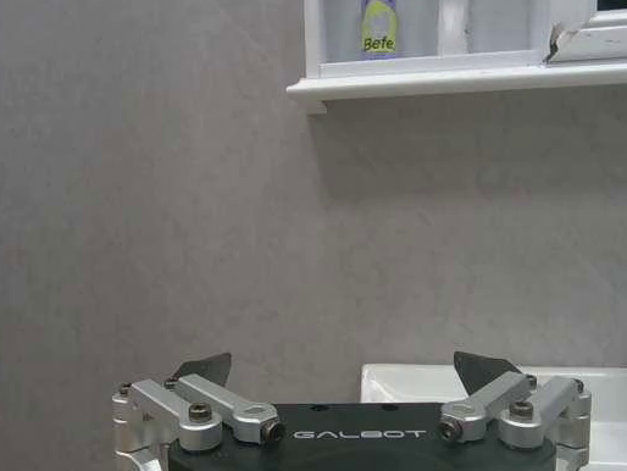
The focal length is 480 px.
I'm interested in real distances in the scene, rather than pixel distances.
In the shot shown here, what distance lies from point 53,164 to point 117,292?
0.224m

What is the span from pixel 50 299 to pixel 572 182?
804mm

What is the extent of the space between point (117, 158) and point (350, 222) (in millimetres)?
370

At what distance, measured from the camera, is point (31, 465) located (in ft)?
2.640

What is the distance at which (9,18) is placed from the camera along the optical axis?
0.747 meters

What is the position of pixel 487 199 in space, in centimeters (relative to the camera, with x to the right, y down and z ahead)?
(23.9, -4.9, 65.8)

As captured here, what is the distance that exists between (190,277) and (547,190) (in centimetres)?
52.7

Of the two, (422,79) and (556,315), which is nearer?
(422,79)

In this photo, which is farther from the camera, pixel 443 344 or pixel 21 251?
pixel 21 251

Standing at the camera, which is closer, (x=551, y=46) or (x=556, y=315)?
(x=551, y=46)

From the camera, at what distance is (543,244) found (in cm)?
65.0

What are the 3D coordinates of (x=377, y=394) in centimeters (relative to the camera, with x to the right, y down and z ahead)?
(8.8, 22.0, 65.3)

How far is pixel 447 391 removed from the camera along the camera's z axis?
0.653 metres

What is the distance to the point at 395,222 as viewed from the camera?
0.681 meters

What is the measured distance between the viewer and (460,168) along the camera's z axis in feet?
2.166

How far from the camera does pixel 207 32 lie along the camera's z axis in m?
0.703

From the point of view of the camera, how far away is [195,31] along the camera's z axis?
2.314 ft

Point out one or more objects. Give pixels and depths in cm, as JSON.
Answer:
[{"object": "purple black-capped bottle", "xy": [381, 15], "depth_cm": 59.6}, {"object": "white bottle", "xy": [454, 5], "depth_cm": 58.7}]
